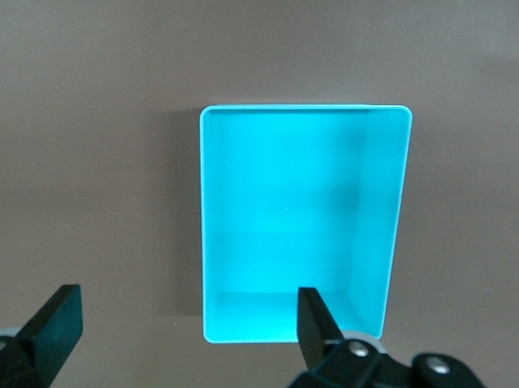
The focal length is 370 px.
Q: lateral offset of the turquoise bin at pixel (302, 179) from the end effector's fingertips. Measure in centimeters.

The lateral offset of the turquoise bin at pixel (302, 179) from the gripper fingertips is 13.9 cm right.

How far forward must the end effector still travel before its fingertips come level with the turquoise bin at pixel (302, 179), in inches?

The approach-axis offset between the TCP and the turquoise bin at pixel (302, 179) is 14.7 in.

